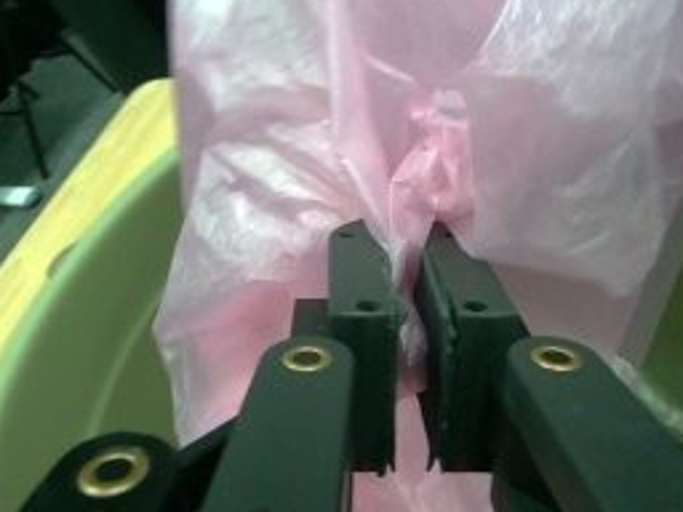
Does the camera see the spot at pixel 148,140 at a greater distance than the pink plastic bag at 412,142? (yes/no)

yes

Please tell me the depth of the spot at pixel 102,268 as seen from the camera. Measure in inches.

It's 6.6 in away.

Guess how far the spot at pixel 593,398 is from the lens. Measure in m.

0.063 m.

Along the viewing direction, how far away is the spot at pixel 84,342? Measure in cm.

Somewhere near 16.2 cm.

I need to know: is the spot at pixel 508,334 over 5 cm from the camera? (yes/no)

yes

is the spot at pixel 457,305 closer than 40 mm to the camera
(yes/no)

no

